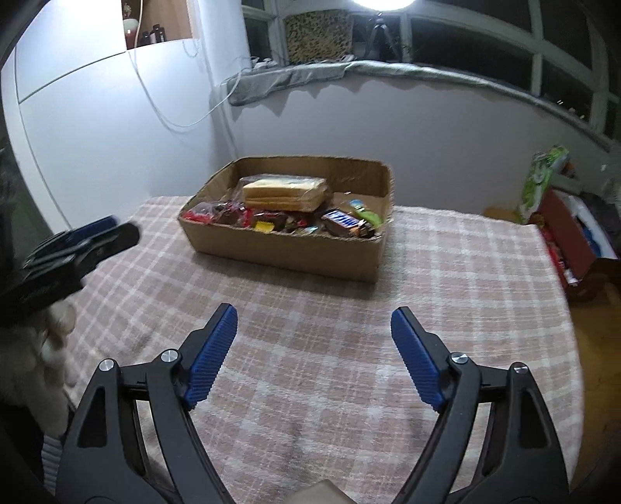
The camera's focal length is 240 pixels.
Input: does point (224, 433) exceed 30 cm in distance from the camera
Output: no
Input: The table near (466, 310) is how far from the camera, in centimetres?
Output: ~20.2 cm
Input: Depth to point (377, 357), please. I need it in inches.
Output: ~7.3 in
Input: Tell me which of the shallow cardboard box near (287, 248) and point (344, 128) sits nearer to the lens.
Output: the shallow cardboard box near (287, 248)
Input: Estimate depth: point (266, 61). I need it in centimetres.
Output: ~79.1 cm
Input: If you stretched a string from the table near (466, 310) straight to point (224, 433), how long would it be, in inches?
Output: ~10.0 in
